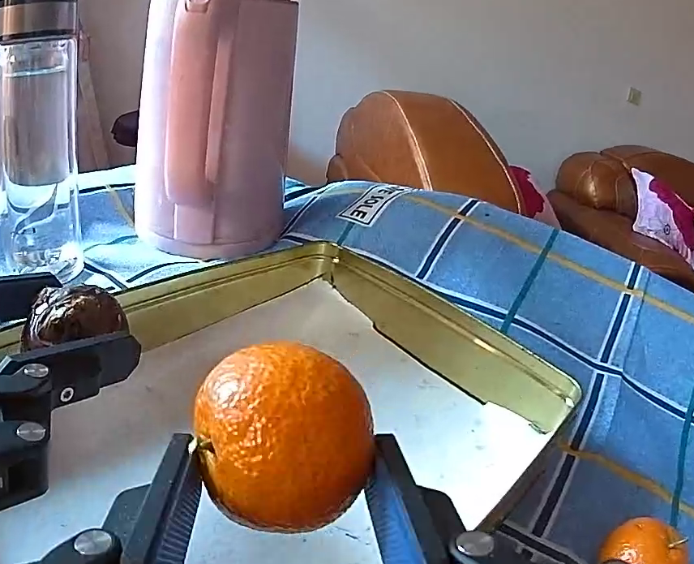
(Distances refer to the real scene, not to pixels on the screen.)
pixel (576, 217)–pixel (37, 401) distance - 94.7 in.
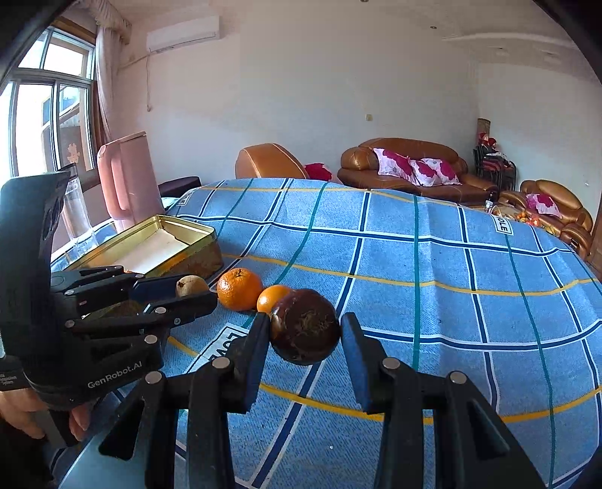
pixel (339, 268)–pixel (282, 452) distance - 8.3 in.
